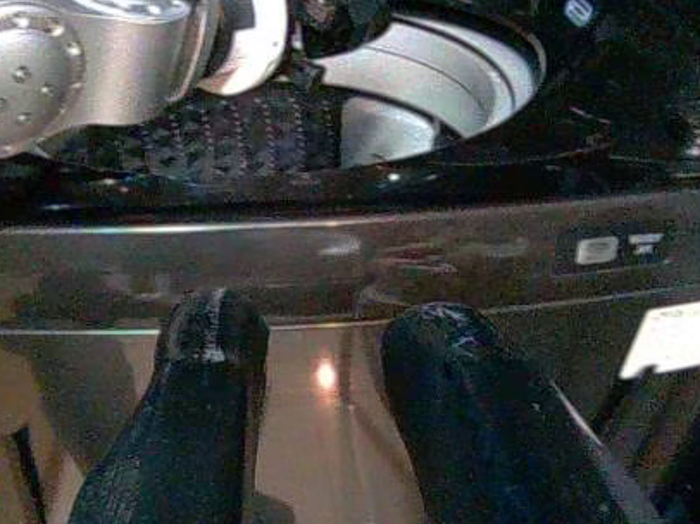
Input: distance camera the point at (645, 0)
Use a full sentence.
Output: Seen from the camera, the point at (645, 0) lies at a depth of 39.2 cm.
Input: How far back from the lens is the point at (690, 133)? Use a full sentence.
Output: The picture puts the point at (690, 133) at a depth of 31.3 cm.
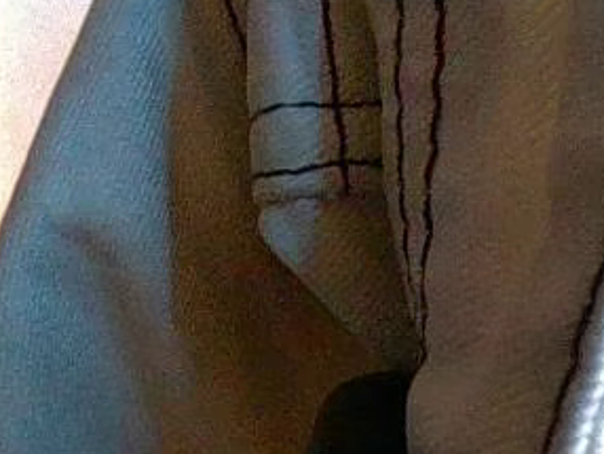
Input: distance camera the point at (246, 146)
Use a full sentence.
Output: Seen from the camera, the point at (246, 146) lies at a depth of 9.8 cm.
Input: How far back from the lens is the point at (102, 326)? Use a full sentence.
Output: The picture puts the point at (102, 326) at a depth of 10.3 cm.
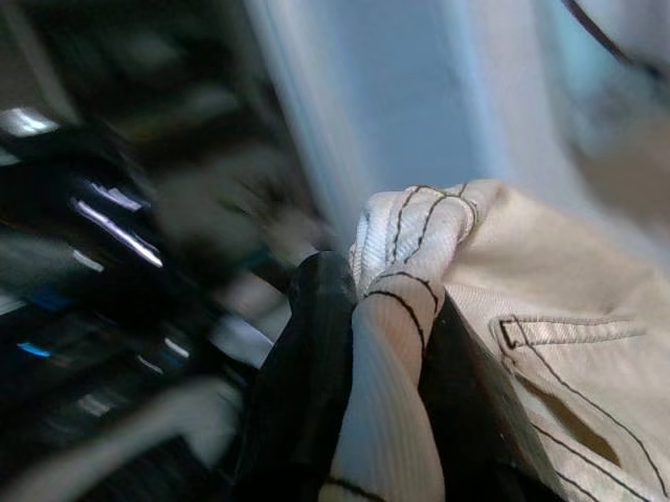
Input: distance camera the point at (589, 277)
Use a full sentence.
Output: Seen from the camera, the point at (589, 277) lies at a depth of 11.9 cm.
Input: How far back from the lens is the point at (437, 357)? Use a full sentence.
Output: The picture puts the point at (437, 357) at a depth of 6.4 cm.
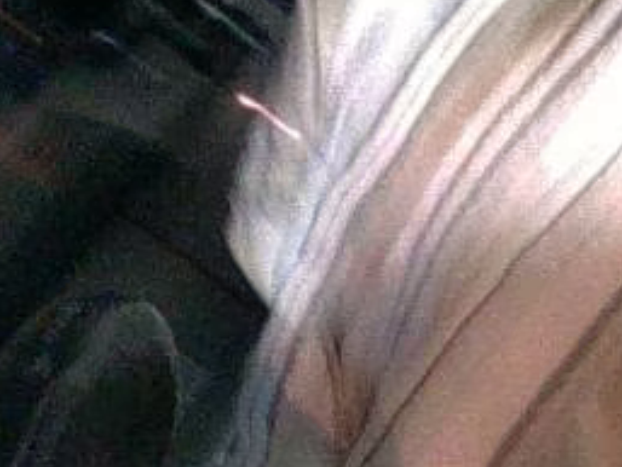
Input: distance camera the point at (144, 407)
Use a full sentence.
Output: Seen from the camera, the point at (144, 407) lies at a depth of 9.6 cm.
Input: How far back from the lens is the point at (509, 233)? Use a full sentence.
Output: The picture puts the point at (509, 233) at a depth of 12.7 cm.
